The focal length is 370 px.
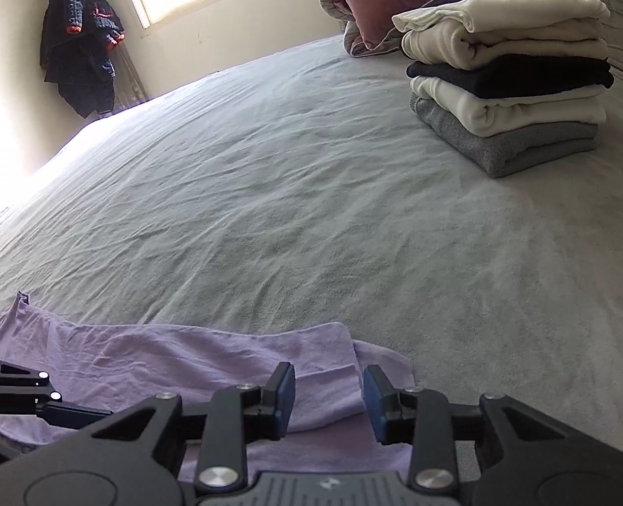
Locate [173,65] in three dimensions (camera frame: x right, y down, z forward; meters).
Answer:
(-1.061, -1.452, 2.432)

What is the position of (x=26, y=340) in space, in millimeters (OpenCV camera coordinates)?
(-341, 94, 332)

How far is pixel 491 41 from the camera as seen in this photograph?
0.26 m

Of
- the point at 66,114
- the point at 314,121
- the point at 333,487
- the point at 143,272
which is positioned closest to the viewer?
the point at 333,487

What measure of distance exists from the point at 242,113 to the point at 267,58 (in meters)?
0.84

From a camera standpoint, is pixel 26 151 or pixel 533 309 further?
pixel 26 151

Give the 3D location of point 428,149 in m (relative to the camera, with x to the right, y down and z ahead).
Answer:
(0.128, -0.116, 0.381)

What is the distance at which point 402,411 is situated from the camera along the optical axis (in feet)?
0.30

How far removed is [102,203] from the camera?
1.966 feet

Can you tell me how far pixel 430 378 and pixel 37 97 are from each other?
290.8 centimetres

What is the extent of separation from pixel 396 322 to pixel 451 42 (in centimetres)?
24.3

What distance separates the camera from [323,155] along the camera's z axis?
436mm

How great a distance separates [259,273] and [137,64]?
9.612 ft

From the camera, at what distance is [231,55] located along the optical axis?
2.38 metres

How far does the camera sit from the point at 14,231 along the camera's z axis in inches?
30.48

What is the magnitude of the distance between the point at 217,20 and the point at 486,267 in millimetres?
2743

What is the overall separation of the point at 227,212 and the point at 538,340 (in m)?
0.33

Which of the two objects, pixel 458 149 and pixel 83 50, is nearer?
pixel 458 149

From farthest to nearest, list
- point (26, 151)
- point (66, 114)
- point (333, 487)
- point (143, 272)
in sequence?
1. point (66, 114)
2. point (26, 151)
3. point (143, 272)
4. point (333, 487)

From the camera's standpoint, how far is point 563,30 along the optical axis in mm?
240

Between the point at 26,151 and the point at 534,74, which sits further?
the point at 26,151

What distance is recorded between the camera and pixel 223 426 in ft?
0.24

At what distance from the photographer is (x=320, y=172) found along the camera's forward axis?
401 millimetres
